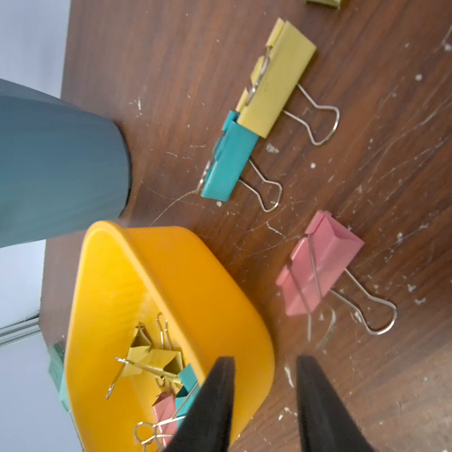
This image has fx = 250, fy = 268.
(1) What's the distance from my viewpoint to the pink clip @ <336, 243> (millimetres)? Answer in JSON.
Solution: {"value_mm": 126}
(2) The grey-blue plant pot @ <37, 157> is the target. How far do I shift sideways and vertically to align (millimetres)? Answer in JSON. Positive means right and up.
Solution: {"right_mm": -165, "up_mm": 48}
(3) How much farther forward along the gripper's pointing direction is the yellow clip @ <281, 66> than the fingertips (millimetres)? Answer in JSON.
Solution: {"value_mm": 94}
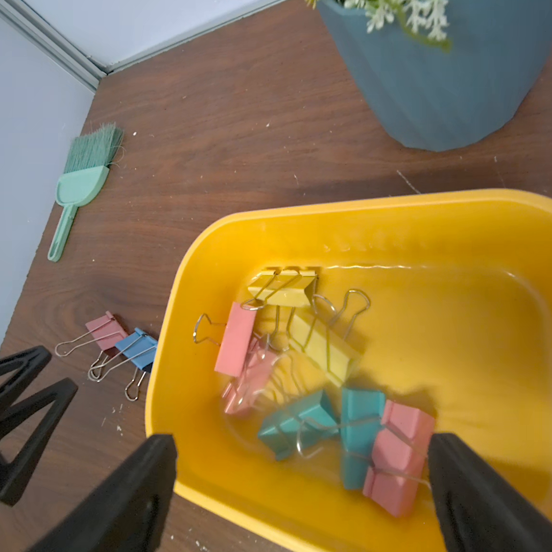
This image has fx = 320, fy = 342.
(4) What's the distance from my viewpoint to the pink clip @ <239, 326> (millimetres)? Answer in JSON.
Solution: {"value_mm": 255}
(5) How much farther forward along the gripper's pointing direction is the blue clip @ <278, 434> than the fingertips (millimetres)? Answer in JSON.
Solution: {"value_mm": 86}
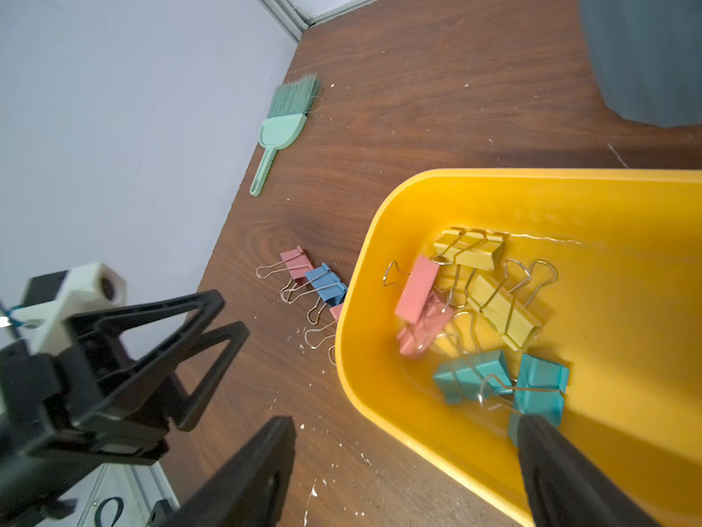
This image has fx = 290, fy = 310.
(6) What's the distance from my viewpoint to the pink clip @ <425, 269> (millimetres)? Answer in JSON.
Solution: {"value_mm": 249}
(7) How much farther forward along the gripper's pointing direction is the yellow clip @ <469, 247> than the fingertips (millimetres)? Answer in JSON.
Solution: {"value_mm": 157}
